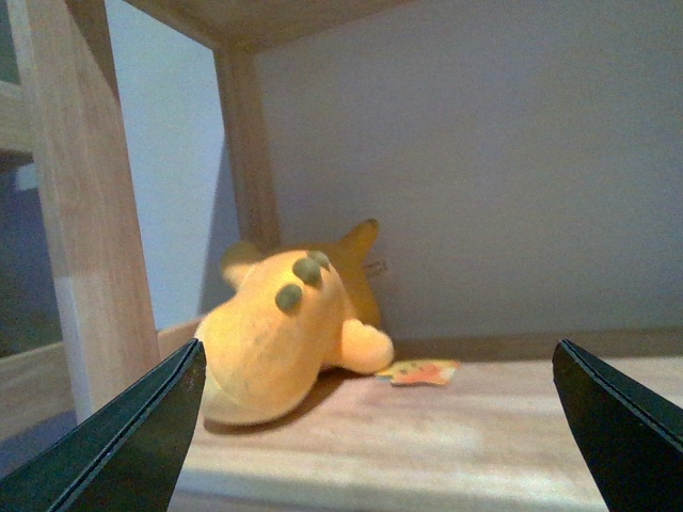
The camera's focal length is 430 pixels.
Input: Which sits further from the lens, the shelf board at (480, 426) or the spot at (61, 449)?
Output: shelf board at (480, 426)
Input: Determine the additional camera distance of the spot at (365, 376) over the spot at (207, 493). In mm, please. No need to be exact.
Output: 127
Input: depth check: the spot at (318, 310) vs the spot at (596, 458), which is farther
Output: spot at (318, 310)
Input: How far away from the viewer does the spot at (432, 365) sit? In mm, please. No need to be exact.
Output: 382
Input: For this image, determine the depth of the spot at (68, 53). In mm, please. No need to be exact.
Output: 280
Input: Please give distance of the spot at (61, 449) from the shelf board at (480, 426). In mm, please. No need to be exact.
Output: 255
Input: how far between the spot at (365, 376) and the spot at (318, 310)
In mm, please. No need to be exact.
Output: 103
